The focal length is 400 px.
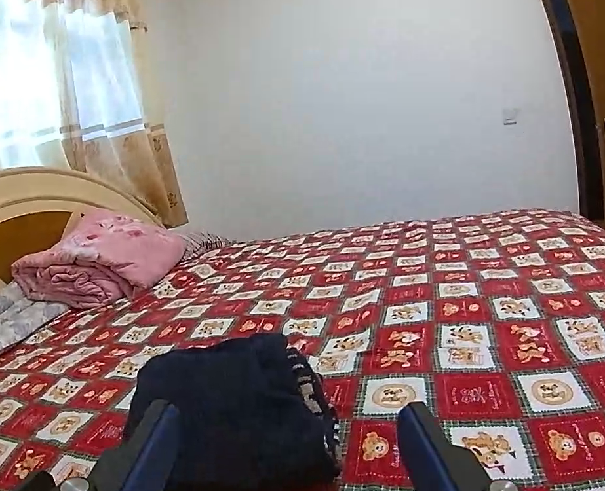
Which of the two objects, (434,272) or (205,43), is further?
(205,43)

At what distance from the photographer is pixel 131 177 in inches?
75.38

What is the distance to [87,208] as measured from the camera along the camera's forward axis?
1.551 meters

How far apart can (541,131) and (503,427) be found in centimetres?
234.4

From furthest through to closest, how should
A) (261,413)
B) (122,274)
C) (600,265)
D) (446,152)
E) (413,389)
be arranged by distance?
(446,152), (122,274), (600,265), (413,389), (261,413)

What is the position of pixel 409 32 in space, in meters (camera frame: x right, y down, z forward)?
(0.651, -1.314, 2.146)

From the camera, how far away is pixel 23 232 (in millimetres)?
1217

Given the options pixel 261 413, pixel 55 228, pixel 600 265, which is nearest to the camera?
pixel 261 413

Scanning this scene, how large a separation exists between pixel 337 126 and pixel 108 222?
144.2cm

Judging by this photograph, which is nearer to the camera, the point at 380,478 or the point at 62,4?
the point at 380,478

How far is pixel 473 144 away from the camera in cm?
219.7

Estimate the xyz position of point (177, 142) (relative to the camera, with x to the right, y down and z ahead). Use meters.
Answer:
(-0.790, -0.684, 2.464)

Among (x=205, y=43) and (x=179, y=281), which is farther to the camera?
(x=205, y=43)

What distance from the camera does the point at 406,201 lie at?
7.641ft

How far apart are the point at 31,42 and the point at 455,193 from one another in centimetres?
235.2

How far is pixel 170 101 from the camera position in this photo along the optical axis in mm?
2418

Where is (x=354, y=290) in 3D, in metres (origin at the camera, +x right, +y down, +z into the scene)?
(0.112, 0.096, 0.853)

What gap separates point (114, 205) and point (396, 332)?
5.064 ft

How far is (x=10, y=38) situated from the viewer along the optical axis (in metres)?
1.197

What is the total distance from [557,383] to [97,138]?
6.384 feet

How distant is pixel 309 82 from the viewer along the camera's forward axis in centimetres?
231.1

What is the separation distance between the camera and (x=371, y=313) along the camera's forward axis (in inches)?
27.13

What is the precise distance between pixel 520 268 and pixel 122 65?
2.023 metres
